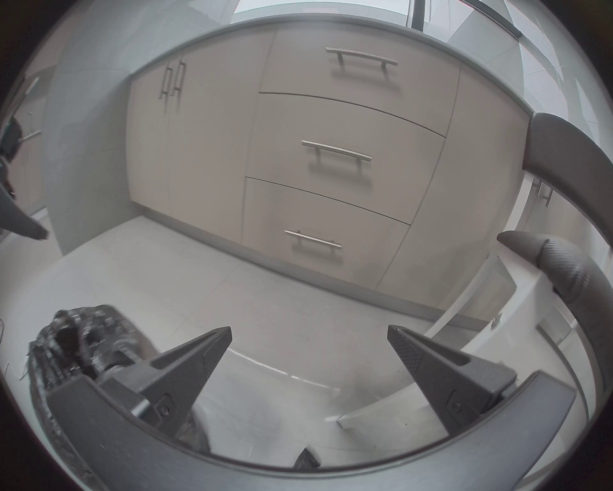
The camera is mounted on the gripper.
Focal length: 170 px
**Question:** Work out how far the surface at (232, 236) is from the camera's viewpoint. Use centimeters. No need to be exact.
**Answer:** 53 centimeters

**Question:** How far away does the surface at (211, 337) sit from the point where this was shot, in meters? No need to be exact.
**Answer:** 0.07 meters

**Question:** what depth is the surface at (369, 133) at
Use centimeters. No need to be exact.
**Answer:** 30 centimeters

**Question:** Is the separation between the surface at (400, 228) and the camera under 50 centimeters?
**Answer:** yes

